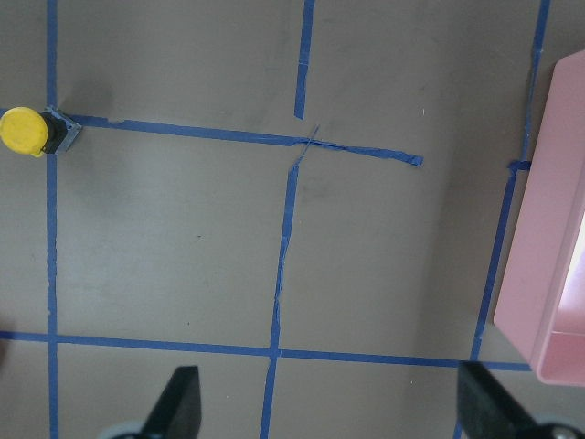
Q: How far are the tips of the gripper jaws from the yellow cap located at column 23, row 127?
A: 33 centimeters
